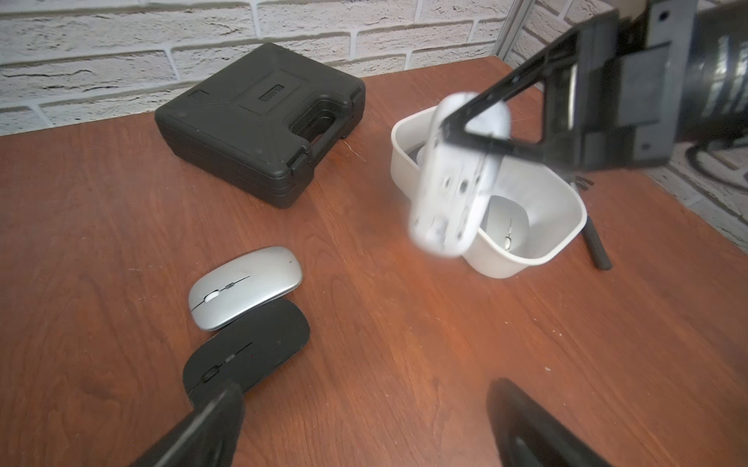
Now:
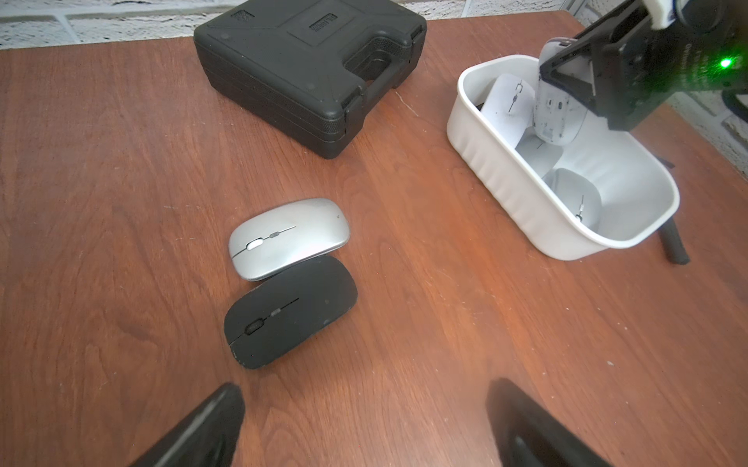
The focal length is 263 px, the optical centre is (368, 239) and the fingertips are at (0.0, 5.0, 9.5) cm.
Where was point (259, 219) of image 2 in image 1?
[217, 272]
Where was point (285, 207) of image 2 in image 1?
[241, 258]
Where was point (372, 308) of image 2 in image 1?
[325, 343]
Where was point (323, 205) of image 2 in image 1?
[276, 252]
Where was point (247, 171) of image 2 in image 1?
[208, 228]
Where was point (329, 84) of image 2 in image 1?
[275, 148]
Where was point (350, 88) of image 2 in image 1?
[295, 148]
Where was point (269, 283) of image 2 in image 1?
[225, 330]
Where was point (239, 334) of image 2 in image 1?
[196, 383]
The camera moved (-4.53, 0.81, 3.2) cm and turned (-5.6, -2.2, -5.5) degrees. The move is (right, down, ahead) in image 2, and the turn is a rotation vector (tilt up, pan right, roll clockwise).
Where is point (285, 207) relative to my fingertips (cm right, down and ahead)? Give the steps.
Same point in image 1: (241, 258)
Lens distortion: small
Without the rotation = (241, 258) rotated by (5.6, 2.2, 5.5) degrees = (253, 221)
Disparity in x = 253 - 285 = -32 px
Pixels from centre = 253 - 368 = -115 px
Depth = (focal length * move right - pixels from centre * move ahead) / disparity = (263 * (-4.53) - (-115) * 3.2) / (-32) = (-1191.39 - (-368)) / (-32) = -823.39 / (-32) = 25.7 cm
Right of the camera ≈ -8.2 cm
Down from the camera ≈ -3.0 cm
Offset = (right, down, depth) - fingertips = (-8.2, -3.0, 25.7) - (0.0, 5.0, 9.5) = (-8.2, -8.0, 16.2) cm
Between the fingers? no
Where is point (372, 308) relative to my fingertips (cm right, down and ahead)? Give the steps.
Same point in image 1: (325, 343)
Lens distortion: small
Without the rotation = (325, 343) rotated by (5.6, 2.2, 5.5) degrees = (328, 310)
Disparity in x = 328 - 372 = -44 px
Pixels from centre = 328 - 368 = -40 px
Depth = (focal length * move right - pixels from centre * move ahead) / disparity = (263 * (-4.53) - (-40) * 3.2) / (-44) = (-1191.39 - (-128)) / (-44) = -1063.39 / (-44) = 24.2 cm
Right of the camera ≈ 0.3 cm
Down from the camera ≈ 5.9 cm
Offset = (right, down, depth) - fingertips = (0.3, 5.9, 24.2) - (0.0, 5.0, 9.5) = (0.3, 0.9, 14.7) cm
Between the fingers? no
